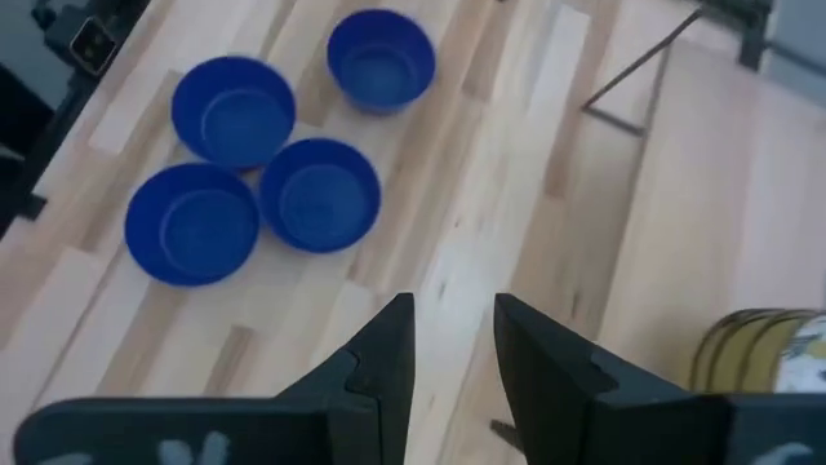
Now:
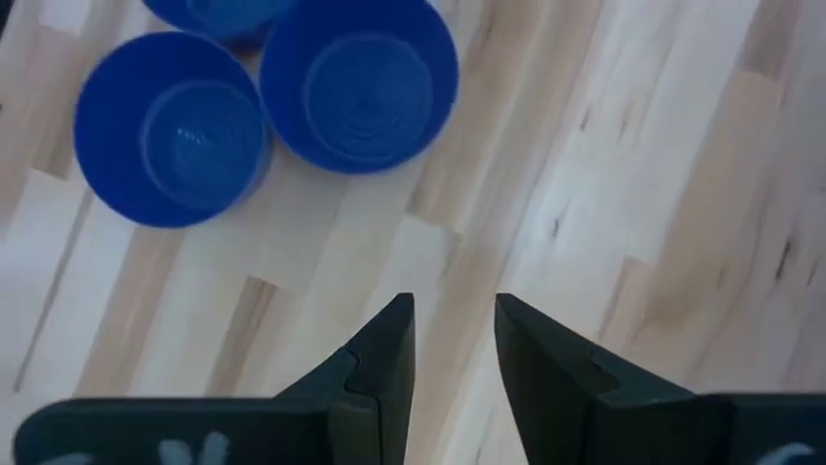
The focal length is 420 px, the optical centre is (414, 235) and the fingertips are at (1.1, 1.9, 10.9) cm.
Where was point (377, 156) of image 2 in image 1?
[329, 242]
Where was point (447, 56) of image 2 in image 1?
[374, 183]
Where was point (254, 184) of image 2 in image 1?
[244, 258]
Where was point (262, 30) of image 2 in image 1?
[262, 163]
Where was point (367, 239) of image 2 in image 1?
[319, 298]
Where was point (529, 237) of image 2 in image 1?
[426, 296]
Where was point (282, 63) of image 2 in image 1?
[270, 181]
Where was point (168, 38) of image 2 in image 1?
[198, 165]
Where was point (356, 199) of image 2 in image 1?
[313, 270]
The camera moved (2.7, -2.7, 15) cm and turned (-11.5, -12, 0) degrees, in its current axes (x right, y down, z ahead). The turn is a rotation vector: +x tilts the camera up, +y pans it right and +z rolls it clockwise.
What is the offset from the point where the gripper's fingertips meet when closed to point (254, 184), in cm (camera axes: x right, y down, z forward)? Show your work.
Match in image 1: (244, 258)
Lens distortion: small
Without the rotation = (244, 258) rotated by (11.5, 12, 0) degrees = (339, 174)
Parallax in x = 339 - 254 = 85 px
Pixels from centre = 339 - 414 = -75 px
Depth = (focal length * move right - pixels from centre * move ahead) / parallax = (420 * 2.7 - (-75) * 15) / 85 = (1134 - (-1125)) / 85 = 2259 / 85 = 26.6 cm
Right of the camera = (x - centre x) * depth / focal length = (254 - 414) * 26.6 / 420 = -10.1 cm
Down from the camera = (y - centre y) * depth / focal length = (184 - 235) * 26.6 / 420 = -3.2 cm
From the fingertips = (right, down, depth) - fingertips = (-10.1, -3.2, 26.6) - (1.1, 1.9, 10.9) = (-11.2, -5.1, 15.7) cm
Would closing now pinch that exact spot? no
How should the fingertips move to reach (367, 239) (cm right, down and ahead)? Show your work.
Match in image 1: (319, 298)
Lens distortion: small
Without the rotation = (319, 298) rotated by (11.5, 12, 0) degrees = (409, 212)
Parallax in x = 409 - 367 = 42 px
Pixels from centre = 409 - 414 = -5 px
Depth = (focal length * move right - pixels from centre * move ahead) / parallax = (420 * 2.7 - (-5) * 15) / 42 = (1134 - (-75)) / 42 = 1209 / 42 = 28.8 cm
Right of the camera = (x - centre x) * depth / focal length = (367 - 414) * 28.8 / 420 = -3.2 cm
Down from the camera = (y - centre y) * depth / focal length = (239 - 235) * 28.8 / 420 = 0.3 cm
From the fingertips = (right, down, depth) - fingertips = (-3.2, 0.3, 28.8) - (1.1, 1.9, 10.9) = (-4.3, -1.6, 17.9) cm
Would closing now pinch that exact spot? no
